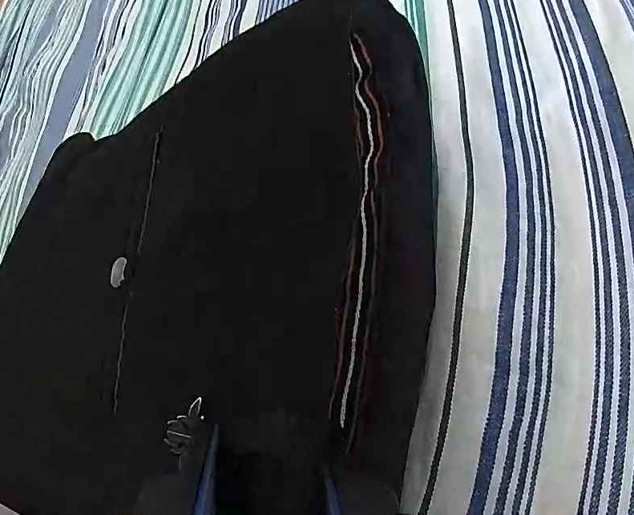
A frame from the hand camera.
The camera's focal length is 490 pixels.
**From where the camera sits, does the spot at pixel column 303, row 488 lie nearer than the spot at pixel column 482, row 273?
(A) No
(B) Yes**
(B)

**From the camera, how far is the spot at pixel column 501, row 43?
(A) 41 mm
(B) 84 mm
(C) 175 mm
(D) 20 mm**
(C)

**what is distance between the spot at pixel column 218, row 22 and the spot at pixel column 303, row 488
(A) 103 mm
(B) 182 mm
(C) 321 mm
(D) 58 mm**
(C)

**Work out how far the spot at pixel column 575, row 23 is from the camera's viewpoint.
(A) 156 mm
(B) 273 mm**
(A)

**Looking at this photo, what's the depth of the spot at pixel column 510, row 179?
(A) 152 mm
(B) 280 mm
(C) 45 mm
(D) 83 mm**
(A)

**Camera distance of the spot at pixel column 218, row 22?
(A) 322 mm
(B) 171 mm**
(A)

